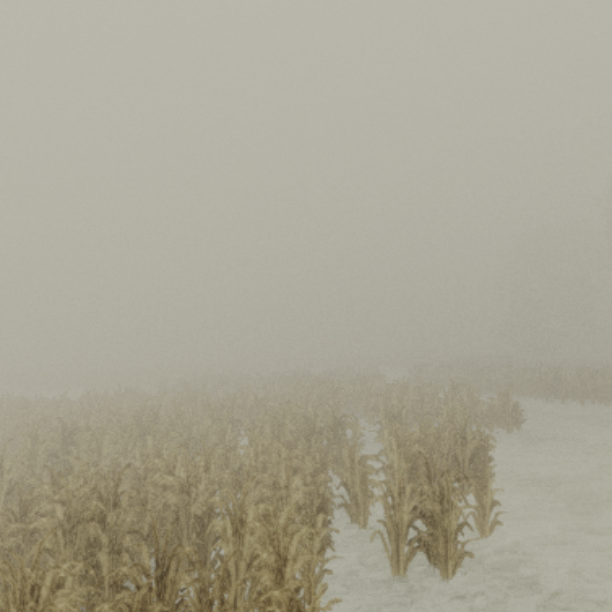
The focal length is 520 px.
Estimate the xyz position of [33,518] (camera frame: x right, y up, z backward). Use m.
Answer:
(-4.28, -3.42, -9.17)

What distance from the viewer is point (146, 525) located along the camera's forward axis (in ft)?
30.0

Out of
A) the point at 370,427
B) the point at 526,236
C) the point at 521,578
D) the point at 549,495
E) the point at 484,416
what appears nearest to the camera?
the point at 521,578

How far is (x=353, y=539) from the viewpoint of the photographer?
1040cm

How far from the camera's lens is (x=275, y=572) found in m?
6.31

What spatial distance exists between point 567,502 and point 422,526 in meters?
3.77

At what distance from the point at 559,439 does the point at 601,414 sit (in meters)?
6.40

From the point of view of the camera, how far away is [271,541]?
21.1ft

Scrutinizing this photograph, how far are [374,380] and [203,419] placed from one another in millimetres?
14625

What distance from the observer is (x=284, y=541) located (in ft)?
20.5

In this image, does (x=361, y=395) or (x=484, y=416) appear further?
(x=361, y=395)

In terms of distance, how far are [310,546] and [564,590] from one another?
4.04 m

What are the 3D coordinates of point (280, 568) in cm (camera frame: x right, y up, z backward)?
(-25, -306, -621)

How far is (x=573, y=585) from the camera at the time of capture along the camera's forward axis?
310 inches

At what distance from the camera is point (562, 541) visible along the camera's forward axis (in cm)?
952

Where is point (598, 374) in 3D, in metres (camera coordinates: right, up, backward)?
(15.18, -3.57, -25.06)

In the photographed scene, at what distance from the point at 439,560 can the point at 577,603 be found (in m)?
2.10

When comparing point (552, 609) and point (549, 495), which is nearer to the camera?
point (552, 609)

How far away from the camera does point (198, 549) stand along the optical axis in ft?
29.4

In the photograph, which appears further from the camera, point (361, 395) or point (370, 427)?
point (361, 395)

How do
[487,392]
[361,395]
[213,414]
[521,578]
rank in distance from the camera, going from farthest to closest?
1. [487,392]
2. [361,395]
3. [213,414]
4. [521,578]
